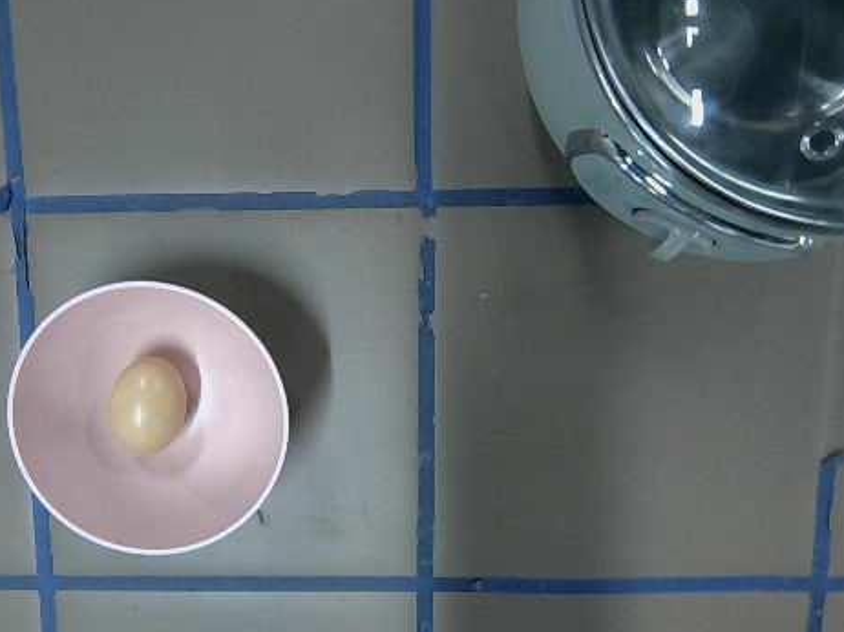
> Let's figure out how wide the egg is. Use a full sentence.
The width of the egg is 4.1cm.
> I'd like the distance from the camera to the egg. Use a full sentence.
Judging by eye, the egg is 47.2cm from the camera.
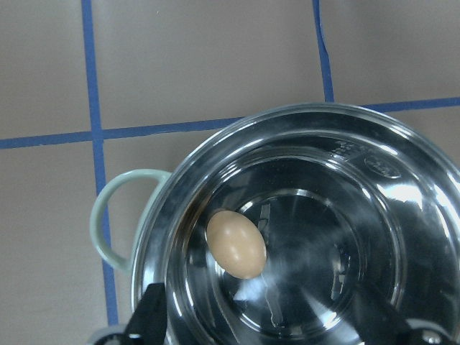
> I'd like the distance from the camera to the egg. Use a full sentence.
Judging by eye, the egg is 27.5cm from the camera.
